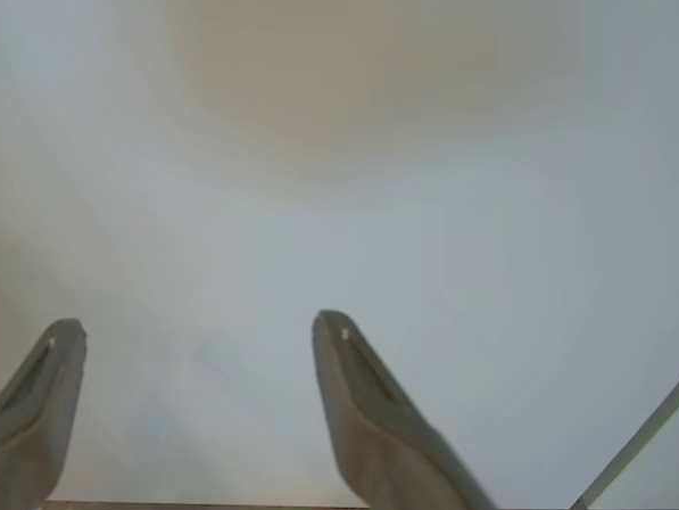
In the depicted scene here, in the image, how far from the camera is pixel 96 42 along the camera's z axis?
0.161m

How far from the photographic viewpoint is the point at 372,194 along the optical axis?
0.219 metres

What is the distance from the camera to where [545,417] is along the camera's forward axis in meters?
0.353

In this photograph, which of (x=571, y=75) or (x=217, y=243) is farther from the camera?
(x=217, y=243)

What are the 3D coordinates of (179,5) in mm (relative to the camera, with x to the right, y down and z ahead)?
(-46, -74, 159)

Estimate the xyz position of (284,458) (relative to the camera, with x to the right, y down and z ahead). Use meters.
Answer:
(-0.035, 0.135, 0.367)

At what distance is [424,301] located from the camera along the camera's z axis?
0.880 ft

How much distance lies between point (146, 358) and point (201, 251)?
0.087 m

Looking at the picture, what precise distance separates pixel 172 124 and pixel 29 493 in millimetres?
142

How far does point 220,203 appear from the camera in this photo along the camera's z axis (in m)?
0.212

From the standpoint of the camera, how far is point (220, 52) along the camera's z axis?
6.73 inches

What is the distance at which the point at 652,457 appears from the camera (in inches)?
15.75

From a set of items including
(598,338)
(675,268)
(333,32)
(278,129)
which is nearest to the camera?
(333,32)

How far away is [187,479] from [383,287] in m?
0.230

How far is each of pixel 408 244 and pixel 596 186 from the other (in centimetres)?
6.9

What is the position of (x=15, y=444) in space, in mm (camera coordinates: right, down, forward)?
(-43, 26, 67)

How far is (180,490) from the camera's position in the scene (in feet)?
1.289

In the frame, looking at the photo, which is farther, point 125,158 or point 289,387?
point 289,387

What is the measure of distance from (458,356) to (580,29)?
166mm

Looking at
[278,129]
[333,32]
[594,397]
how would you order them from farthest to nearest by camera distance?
[594,397] > [278,129] > [333,32]

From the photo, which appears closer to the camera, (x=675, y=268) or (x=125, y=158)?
(x=125, y=158)

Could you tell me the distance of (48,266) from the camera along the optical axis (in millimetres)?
225

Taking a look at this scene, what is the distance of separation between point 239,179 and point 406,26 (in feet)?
0.247
